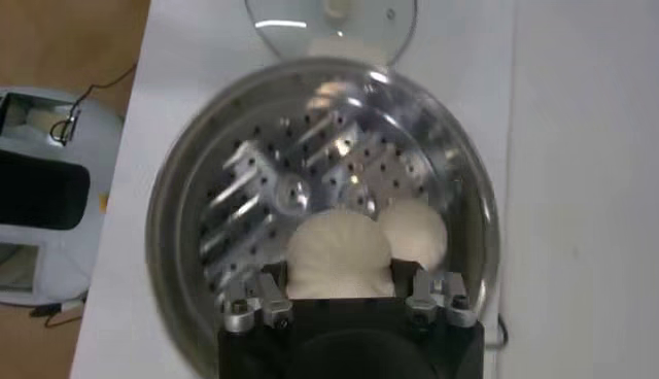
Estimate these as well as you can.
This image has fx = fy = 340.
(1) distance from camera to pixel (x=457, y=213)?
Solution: About 35.0 cm.
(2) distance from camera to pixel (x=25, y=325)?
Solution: About 104.3 cm.
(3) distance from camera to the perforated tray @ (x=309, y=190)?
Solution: About 34.9 cm.
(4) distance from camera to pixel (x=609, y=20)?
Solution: About 64.2 cm.
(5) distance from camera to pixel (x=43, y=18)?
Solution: About 114.3 cm.
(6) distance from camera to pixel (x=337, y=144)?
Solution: About 35.7 cm.
